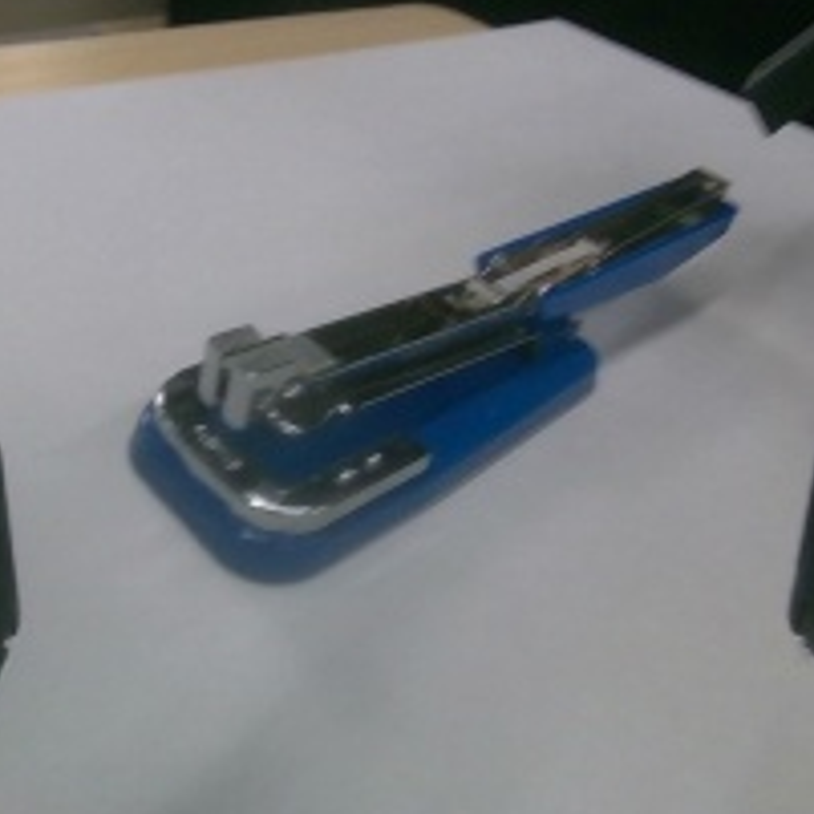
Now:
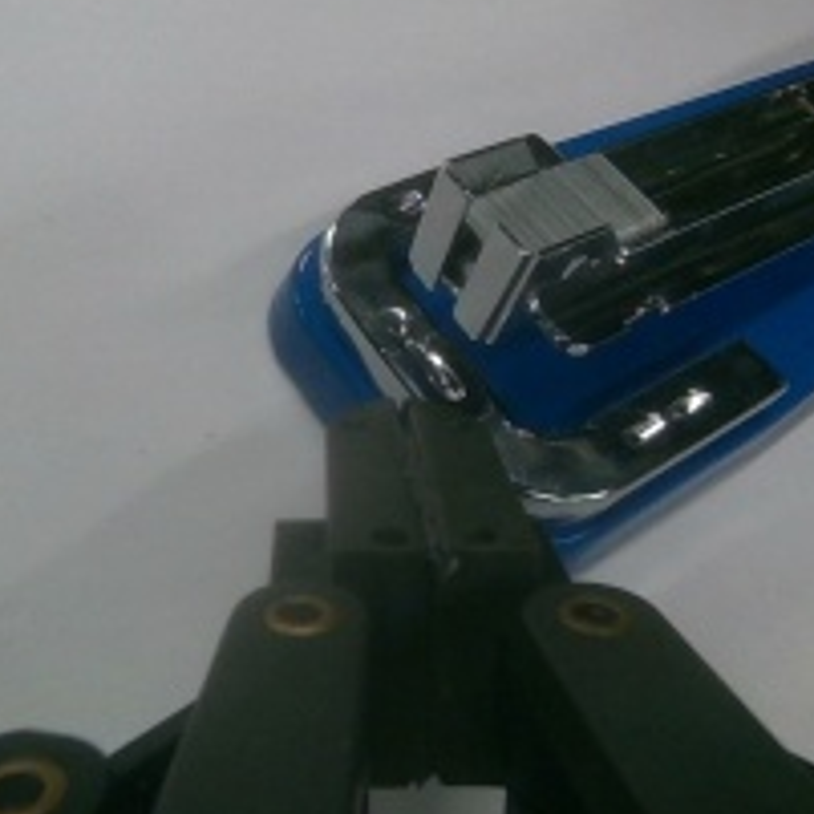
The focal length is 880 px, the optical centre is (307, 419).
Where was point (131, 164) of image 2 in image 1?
[37, 369]
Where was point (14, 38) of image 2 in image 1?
out of view
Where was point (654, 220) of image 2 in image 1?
[330, 362]
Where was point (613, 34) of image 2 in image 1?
[346, 279]
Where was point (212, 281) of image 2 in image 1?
[92, 430]
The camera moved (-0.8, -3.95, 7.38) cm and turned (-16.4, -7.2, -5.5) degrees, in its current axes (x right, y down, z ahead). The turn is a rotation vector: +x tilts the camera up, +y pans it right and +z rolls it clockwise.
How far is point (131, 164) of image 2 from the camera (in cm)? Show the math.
In image 1: (37, 369)
Lens distortion: small
Corrected for the turn = (37, 369) rotated by (16.4, 7.2, 5.5) degrees = (160, 89)
Shift in y = 89 − 164 = -75 px
Pixels from centre = 89 − 419 = -330 px
Depth = (focal length × move down − pixels from centre × move ahead) / shift = (880 × (-3.95) − (-330) × 7.38) / (-75) = (-3476 − (-2435.4)) / (-75) = -1040.6 / (-75) = 13.9 cm
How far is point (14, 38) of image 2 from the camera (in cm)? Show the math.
In image 1: out of view, so can't triangulate
Estimated depth ≈ 14.7 cm
